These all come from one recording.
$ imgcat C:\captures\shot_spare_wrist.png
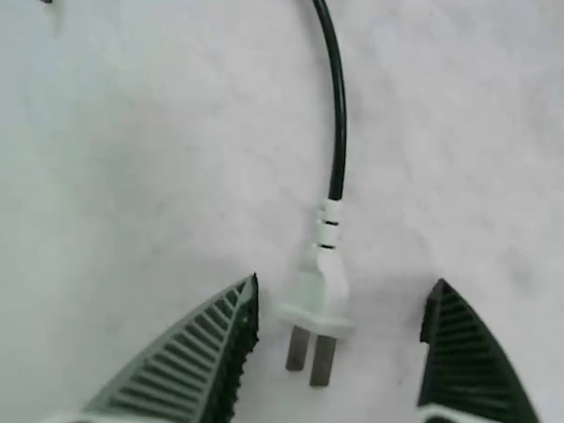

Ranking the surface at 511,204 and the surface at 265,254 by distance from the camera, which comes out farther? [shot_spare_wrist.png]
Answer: the surface at 265,254
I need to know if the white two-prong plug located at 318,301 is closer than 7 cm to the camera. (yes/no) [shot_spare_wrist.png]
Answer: no
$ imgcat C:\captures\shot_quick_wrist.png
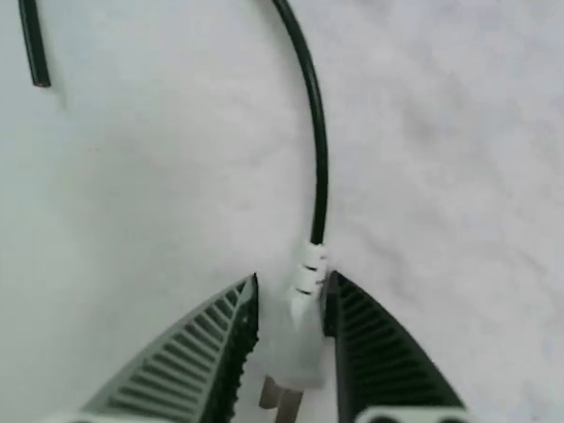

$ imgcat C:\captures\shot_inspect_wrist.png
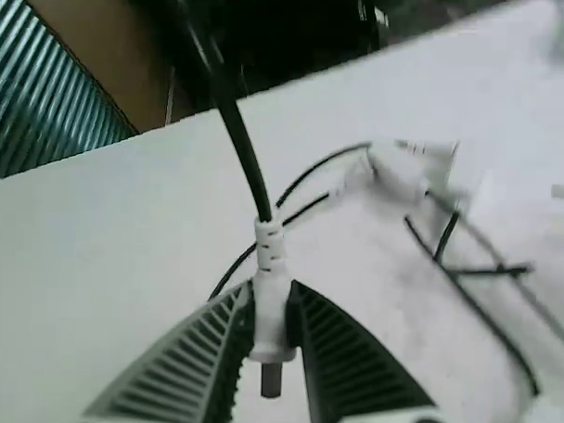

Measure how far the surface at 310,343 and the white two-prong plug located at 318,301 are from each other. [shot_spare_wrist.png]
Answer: about 1.6 cm
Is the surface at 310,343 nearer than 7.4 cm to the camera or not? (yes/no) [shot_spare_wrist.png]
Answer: no
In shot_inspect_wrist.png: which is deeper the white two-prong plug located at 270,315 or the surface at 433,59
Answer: the surface at 433,59
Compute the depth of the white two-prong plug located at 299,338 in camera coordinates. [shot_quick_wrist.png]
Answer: about 12.3 cm
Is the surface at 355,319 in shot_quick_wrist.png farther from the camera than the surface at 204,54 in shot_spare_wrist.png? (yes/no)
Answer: no
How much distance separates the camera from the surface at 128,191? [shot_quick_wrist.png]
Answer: about 14.8 cm
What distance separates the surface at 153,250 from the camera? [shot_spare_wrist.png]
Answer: about 15.7 cm
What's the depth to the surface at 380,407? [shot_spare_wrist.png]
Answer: about 13.7 cm
